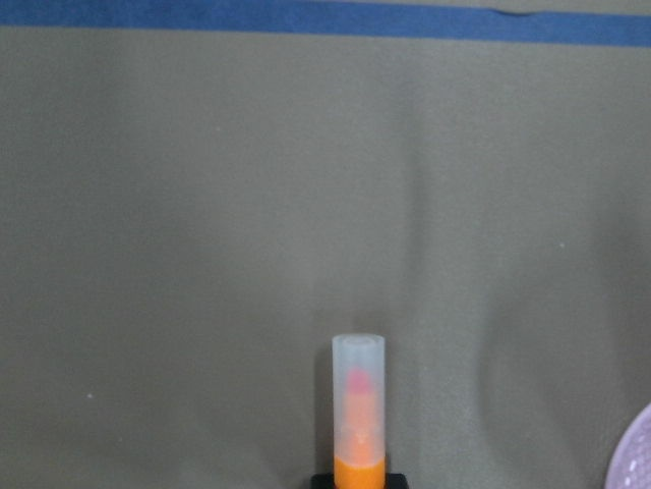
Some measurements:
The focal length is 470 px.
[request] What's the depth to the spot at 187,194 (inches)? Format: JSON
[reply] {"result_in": 5.8}
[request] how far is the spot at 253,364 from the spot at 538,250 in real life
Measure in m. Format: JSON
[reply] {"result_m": 0.101}
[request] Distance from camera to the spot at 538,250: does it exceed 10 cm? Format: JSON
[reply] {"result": true}
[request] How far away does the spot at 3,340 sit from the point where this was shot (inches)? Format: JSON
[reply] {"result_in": 5.7}
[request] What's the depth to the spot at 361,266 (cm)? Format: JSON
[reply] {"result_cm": 15.3}
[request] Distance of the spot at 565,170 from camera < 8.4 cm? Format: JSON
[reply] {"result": false}
